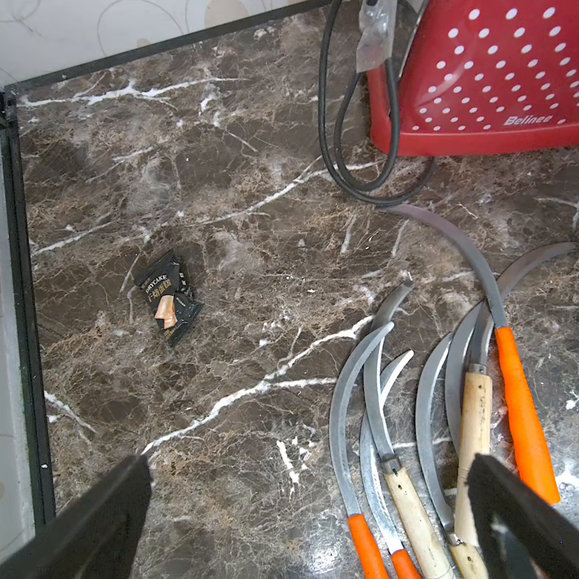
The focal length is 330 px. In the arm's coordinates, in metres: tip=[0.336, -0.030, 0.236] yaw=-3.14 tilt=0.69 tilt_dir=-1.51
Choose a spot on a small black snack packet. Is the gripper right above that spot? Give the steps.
Small black snack packet: at (164, 284)
Where the gripper would land: (322, 398)
Error right in the picture ≈ -0.155 m
Error up in the picture ≈ 0.104 m
Picture right, in the arm's axes = (cos(yaw), sin(yaw)) = (cos(-3.14), sin(-3.14)) = (-1.000, -0.002)
Picture up, in the arm's axes = (-sin(yaw), cos(yaw)) = (0.002, -1.000)
Move = error right · picture right + error up · picture up = -0.155 · (-1.000, -0.002) + 0.104 · (0.002, -1.000) = (0.155, -0.104) m
New position = tip + move = (0.336, -0.030) + (0.155, -0.104) = (0.491, -0.134) m
Length of the move = √(0.155² + (-0.104)²) = 0.187 m
Lined up (within 0.02 m)? 0.187 ≥ 0.02, so no
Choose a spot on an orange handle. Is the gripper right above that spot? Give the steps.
Orange handle: at (531, 449)
Where the gripper would land: (322, 398)
Error right in the picture ≈ 0.186 m
Error up in the picture ≈ -0.039 m
Picture right, in the arm's axes = (cos(yaw), sin(yaw)) = (cos(-3.14), sin(-3.14)) = (-1.000, -0.002)
Picture up, in the arm's axes = (-sin(yaw), cos(yaw)) = (0.002, -1.000)
Move = error right · picture right + error up · picture up = 0.186 · (-1.000, -0.002) + (-0.039) · (0.002, -1.000) = (-0.186, 0.039) m
New position = tip + move = (0.336, -0.030) + (-0.186, 0.039) = (0.150, 0.009) m
Length of the move = √((-0.186)² + 0.039²) = 0.190 m
Lined up (within 0.02 m)? 0.190 ≥ 0.02, so no
